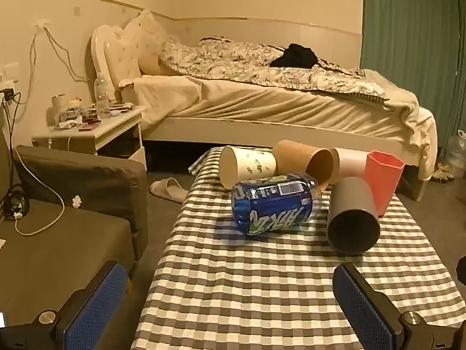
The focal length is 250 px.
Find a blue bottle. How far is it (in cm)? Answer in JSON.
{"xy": [277, 202], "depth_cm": 30.2}
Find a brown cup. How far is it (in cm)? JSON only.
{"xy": [294, 156], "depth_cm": 39.6}
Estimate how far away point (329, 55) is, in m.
2.299
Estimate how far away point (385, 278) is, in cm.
25.7
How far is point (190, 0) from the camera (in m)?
2.159
